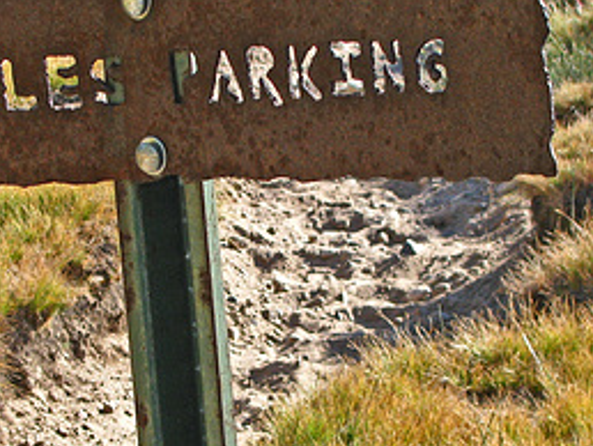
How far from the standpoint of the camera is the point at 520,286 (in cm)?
476

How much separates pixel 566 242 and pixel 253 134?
11.2 feet

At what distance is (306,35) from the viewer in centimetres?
162

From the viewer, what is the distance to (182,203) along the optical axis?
171cm

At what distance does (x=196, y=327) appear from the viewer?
67.5 inches

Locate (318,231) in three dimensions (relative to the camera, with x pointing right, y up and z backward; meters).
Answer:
(0.10, -0.04, -6.06)

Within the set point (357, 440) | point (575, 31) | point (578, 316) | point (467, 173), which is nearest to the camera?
point (467, 173)

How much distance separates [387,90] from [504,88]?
5.3 inches

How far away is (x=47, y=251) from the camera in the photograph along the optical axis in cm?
485

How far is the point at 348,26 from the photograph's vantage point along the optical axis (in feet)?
5.30

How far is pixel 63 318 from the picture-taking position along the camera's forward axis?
184 inches

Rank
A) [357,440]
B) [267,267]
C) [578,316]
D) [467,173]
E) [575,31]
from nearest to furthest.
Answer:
1. [467,173]
2. [357,440]
3. [578,316]
4. [267,267]
5. [575,31]

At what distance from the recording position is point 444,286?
528cm

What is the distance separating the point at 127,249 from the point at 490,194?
4.51m

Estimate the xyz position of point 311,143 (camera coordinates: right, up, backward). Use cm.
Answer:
(2, 10, -164)

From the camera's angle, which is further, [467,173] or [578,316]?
[578,316]

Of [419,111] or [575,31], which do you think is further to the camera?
[575,31]

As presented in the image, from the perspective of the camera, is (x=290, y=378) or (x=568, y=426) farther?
(x=290, y=378)

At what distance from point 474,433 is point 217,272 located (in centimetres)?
205

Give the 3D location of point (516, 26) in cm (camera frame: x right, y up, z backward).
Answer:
(25, 22, -158)

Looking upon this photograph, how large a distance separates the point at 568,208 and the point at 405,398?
5.98 feet

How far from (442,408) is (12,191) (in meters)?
2.19

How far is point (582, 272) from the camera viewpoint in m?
4.69
